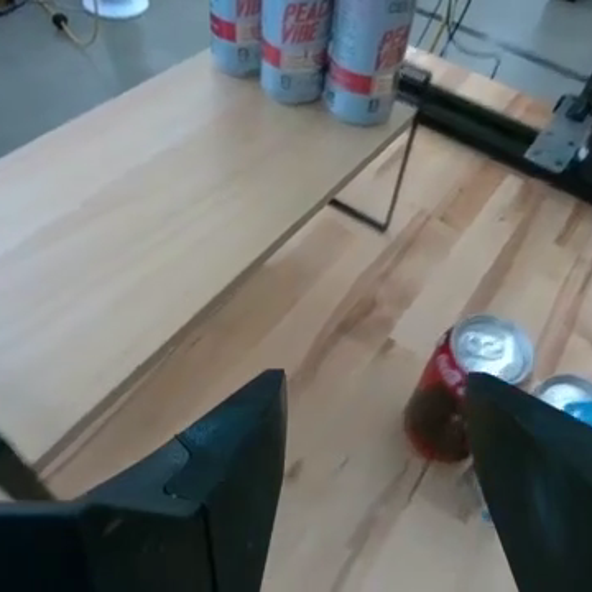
Report the horizontal and vertical correction that brings the gripper in line with the slim white can at (245, 38). (Unit: metres)
Answer: Just 0.079 meters left and 0.109 meters up.
Report the horizontal and vertical correction that brings the gripper in line with the silver can at (571, 393). (Unit: metres)
Answer: Just 0.134 meters right and 0.104 meters down.
How far is it from the fingertips to the red can at (482, 346) in metres?
Answer: 0.250 meters.
Could you estimate how far the slim white can at (245, 38) is from the camera in metres?
Answer: Roughly 0.431 meters.
Say whether the tall white can at (377, 43) is less than 0.5 meters from the pincer tips.
Answer: Yes
How far is the silver can at (571, 393) from where the picture was taken in metres?
Answer: Estimated at 0.316 meters.
